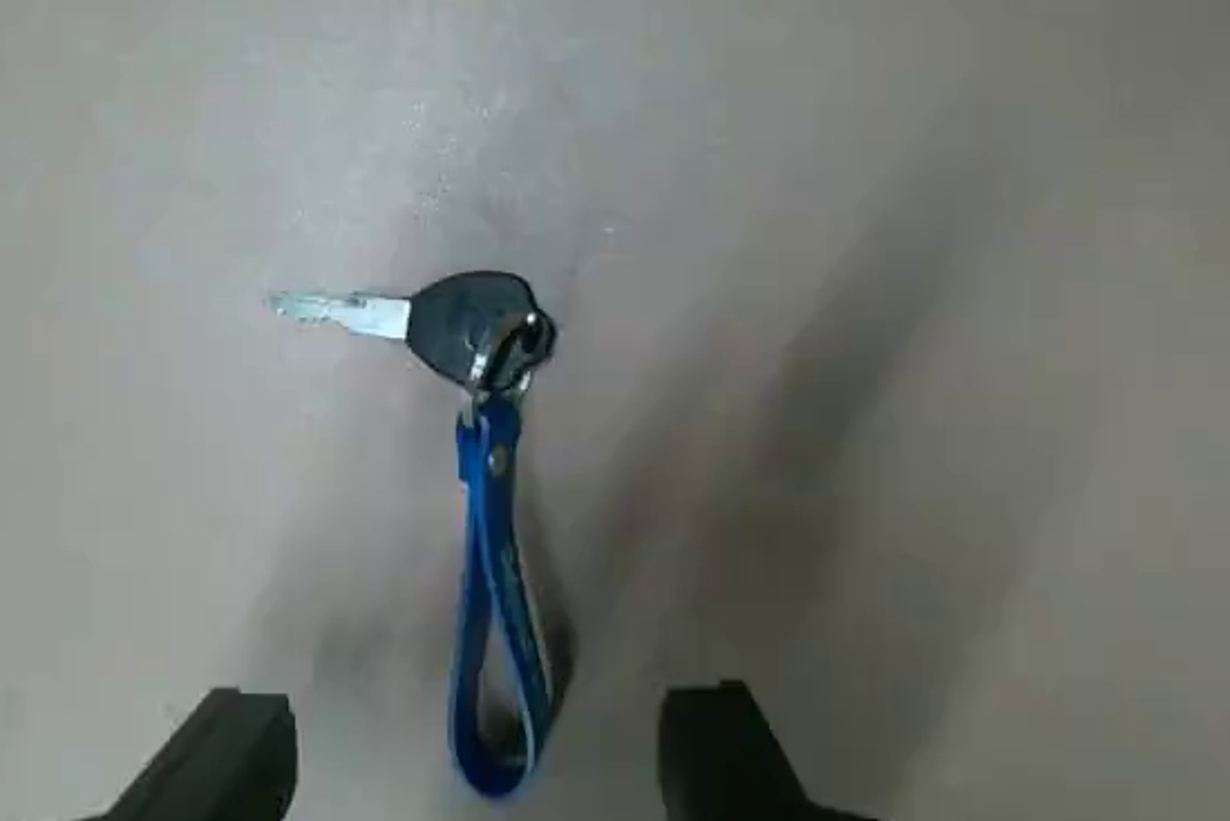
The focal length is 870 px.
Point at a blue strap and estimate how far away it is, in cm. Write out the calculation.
Position in the image: (495, 598)
Edge pixels: (500, 397), (500, 797)
Apparent span = 797 − 397 = 400 px
Actual span ≈ 10.4 cm
Distance from the camera = focal length × actual span / apparent span = 870 × 10.4 / 400 = 22.6 cm
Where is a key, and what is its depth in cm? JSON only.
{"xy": [475, 325], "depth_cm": 20.3}
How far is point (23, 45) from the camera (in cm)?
20.0
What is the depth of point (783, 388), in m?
0.21
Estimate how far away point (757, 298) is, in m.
0.21
